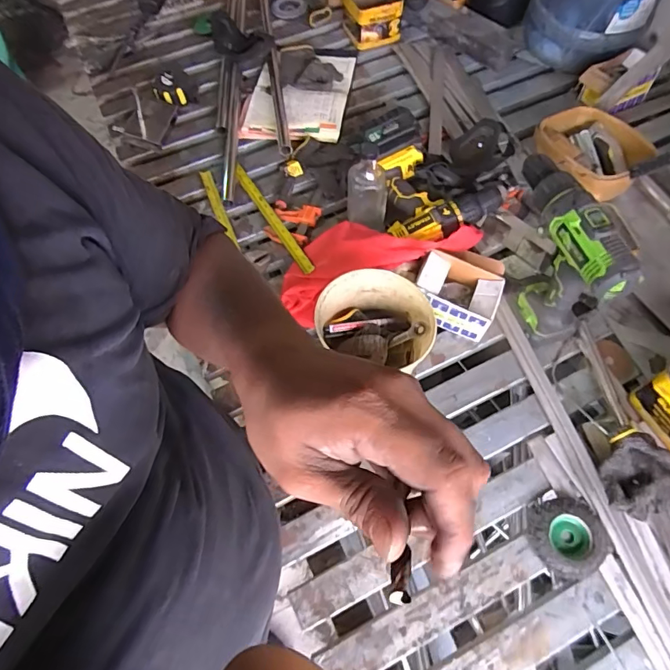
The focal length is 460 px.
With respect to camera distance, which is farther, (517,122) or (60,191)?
(517,122)

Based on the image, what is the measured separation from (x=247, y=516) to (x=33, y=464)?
8.72 inches

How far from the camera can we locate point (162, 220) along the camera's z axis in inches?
13.75

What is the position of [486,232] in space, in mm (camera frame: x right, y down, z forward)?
(280, -188, 843)

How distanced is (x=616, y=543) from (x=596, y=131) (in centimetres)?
70.2

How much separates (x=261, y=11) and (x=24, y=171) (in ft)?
3.839

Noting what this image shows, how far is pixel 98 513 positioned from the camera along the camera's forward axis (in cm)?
27.8

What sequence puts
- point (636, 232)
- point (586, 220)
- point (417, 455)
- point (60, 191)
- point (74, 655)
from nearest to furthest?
point (417, 455) < point (60, 191) < point (74, 655) < point (586, 220) < point (636, 232)

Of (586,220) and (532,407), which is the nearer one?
(586,220)

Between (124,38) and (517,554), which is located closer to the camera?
(517,554)

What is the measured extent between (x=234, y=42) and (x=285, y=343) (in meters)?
1.013

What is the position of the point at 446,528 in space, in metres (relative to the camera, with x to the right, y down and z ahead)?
(0.048, 0.082, 0.196)

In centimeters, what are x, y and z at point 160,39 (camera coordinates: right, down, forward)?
(-43.0, -72.6, 111.6)

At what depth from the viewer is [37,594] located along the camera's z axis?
0.826 feet

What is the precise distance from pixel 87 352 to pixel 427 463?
188 mm

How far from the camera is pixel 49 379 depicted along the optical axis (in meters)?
0.236

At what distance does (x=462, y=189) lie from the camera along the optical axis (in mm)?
851

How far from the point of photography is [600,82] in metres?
0.913

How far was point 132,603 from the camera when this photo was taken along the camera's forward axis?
300mm

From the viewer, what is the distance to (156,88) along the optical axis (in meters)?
0.971

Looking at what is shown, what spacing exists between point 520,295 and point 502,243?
0.478 feet

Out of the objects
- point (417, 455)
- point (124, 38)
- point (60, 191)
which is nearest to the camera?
point (417, 455)

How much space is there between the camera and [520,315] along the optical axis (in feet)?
2.383
